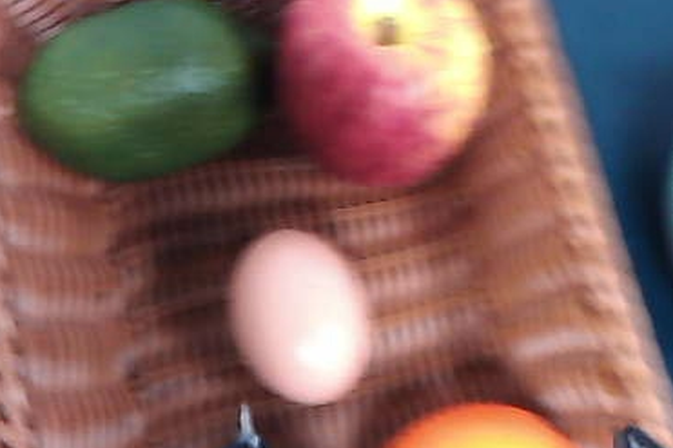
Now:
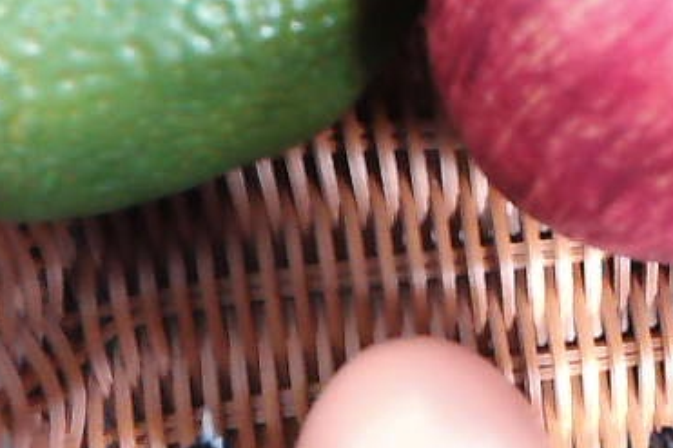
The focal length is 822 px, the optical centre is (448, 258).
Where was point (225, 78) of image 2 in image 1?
[206, 114]
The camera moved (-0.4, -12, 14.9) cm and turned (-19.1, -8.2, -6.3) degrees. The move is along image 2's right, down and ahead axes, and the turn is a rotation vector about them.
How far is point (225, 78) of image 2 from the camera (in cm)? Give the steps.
Match in image 1: (206, 114)
Lens distortion: small
With the camera's turn undone = (206, 114) rotated by (19.1, 8.2, 6.3) degrees = (342, -211)
Parallax in y = -211 − 78 = -289 px
Pixels from centre = -211 − 258 = -469 px
Depth = (focal length × move down − pixels from centre × move ahead) / parallax = (822 × (-12) − (-469) × 14.9) / (-289) = (-9864 − (-6988.1)) / (-289) = -2875.9 / (-289) = 10.0 cm
